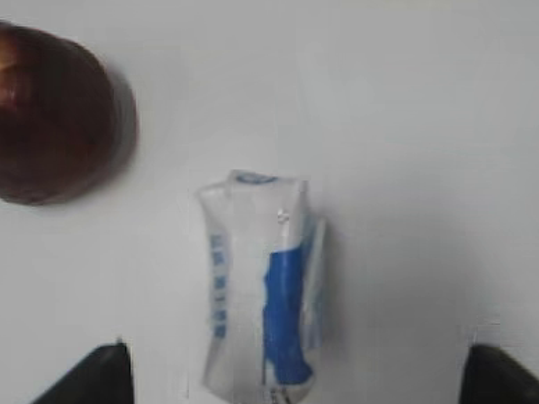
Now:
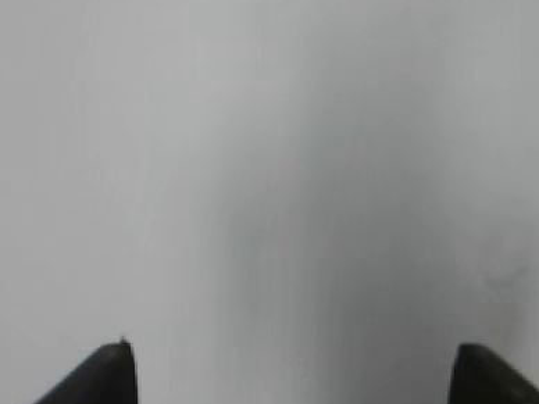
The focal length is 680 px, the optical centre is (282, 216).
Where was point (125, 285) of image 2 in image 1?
out of view
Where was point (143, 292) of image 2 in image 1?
out of view
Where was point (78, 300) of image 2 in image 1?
out of view
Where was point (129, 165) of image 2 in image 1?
out of view
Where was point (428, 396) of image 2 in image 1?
out of view
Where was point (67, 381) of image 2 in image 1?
on the gripper
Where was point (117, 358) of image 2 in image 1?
on the gripper
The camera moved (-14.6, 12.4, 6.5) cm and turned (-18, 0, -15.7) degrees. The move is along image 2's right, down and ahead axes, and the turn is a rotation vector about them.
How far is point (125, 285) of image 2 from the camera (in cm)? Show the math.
Same point in image 1: out of view, so can't triangulate
Depth by eye: about 27.5 cm
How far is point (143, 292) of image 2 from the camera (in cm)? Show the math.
Same point in image 1: out of view, so can't triangulate
Depth by eye: about 27.5 cm
